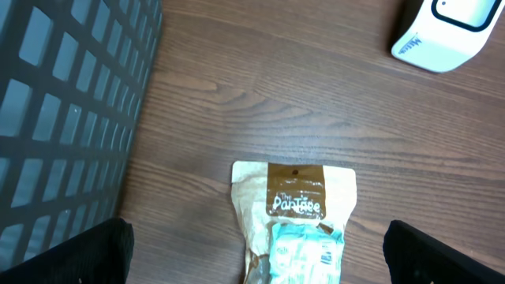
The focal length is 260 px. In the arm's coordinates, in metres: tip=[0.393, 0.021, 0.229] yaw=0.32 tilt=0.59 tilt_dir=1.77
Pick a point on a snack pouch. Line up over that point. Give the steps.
Snack pouch: pixel (293, 200)
Spot straight below the gripper: (238, 193)
Error right in the image ≈ 0.063 m
Error up in the image ≈ -0.007 m
Image right, in the arm's axes = (cos(yaw), sin(yaw)) = (cos(0.32), sin(0.32)) = (0.949, 0.315)
Image up, in the arm's axes = (-sin(yaw), cos(yaw)) = (-0.315, 0.949)
Move = error right * image right + error up * image up = 0.063 * (0.949, 0.315) + (-0.007) * (-0.315, 0.949) = (0.062, 0.013) m
Target = tip + move = (0.393, 0.021) + (0.062, 0.013) = (0.455, 0.034) m
Length of the move = sqrt(0.062^2 + 0.013^2) = 0.063 m
Lined up before moving (within 0.02 m)? 0.063 >= 0.02, so no
